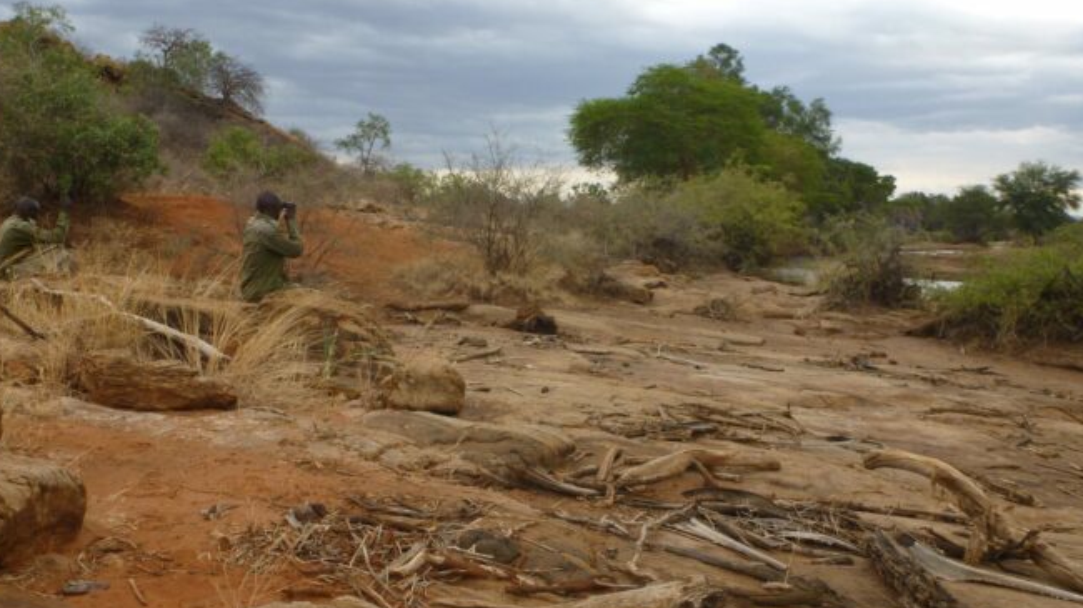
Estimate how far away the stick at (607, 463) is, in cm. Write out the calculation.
Opposite edges: (615, 445), (601, 485)
Actual size: about 22.7 cm
Size in pixels = sqrt((615 - 601)^2 + (485 - 445)^2) = 42 px
Focal length: about 990 px
Depth = focal length * actual size / size in pixels = 990 * 22.7 / 42 = 535.1 cm
